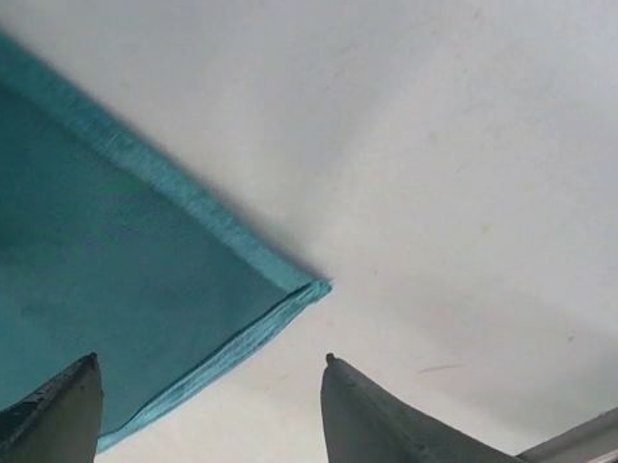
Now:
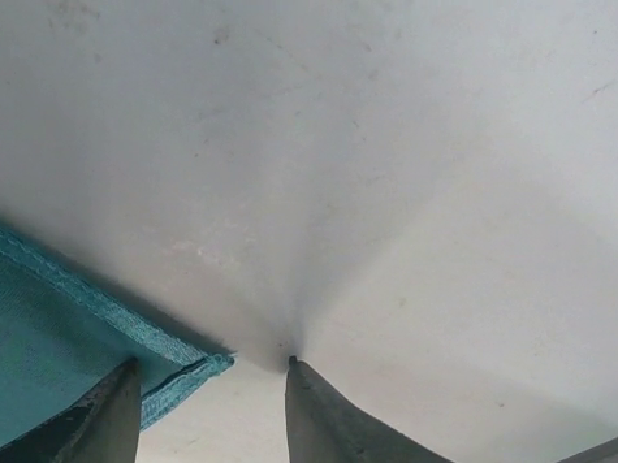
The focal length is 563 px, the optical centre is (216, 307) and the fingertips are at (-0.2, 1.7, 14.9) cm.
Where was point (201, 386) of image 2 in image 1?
[299, 314]
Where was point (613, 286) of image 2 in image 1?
out of view
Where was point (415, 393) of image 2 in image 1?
[491, 325]
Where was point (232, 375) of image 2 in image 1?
[328, 303]
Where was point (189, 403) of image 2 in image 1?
[286, 334]
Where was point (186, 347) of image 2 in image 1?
[293, 273]
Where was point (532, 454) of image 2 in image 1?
[595, 398]
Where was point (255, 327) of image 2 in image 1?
[355, 253]
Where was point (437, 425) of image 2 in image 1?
[509, 361]
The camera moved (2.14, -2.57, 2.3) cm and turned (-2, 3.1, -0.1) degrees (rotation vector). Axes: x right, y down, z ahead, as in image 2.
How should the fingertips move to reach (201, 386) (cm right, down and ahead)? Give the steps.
In image 1: (299, 314)
Lens distortion: small
Without the rotation = (299, 314) rotated by (2, -3.1, 0.1) degrees = (268, 294)
Parallax in y = 294 - 386 = -92 px
Pixels from centre = 294 - 307 = -13 px
Depth = (focal length * move down - pixels from centre * move ahead) / parallax = (563 * (-2.57) - (-13) * 2.3) / (-92) = (-1446.91 - (-29.9)) / (-92) = -1417.01 / (-92) = 15.4 cm
Right of the camera = (x - centre x) * depth / focal length = (201 - 216) * 15.4 / 563 = -0.4 cm
Down from the camera = (y - centre y) * depth / focal length = (386 - 307) * 15.4 / 563 = 2.2 cm
Offset = (right, down, depth) - fingertips = (-0.4, 2.2, 15.4) - (-0.2, 1.7, 14.9) = (-0.2, 0.5, 0.5) cm
Is that point where the fingertips would close? yes
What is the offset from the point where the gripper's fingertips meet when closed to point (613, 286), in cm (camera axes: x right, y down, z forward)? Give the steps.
In image 1: out of view, so can't triangulate
Depth: about 13.1 cm
Right of the camera: about 9.4 cm
Down from the camera: about -0.5 cm
Offset = (right, down, depth) - fingertips = (9.4, -0.5, 13.1) - (-0.2, 1.7, 14.9) = (9.6, -2.2, -1.8) cm
Is that point where the fingertips would close? no
